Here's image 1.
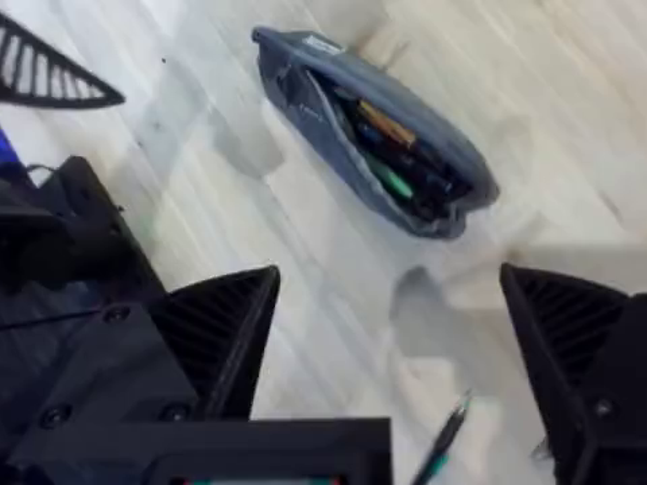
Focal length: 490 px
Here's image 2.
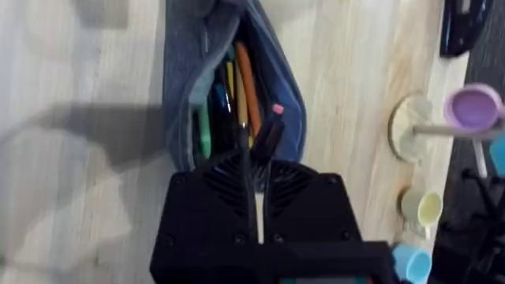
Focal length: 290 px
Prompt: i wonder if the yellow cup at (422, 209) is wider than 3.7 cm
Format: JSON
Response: {"answer": true}

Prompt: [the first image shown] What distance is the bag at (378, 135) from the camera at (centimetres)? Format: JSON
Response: {"answer_cm": 40.1}

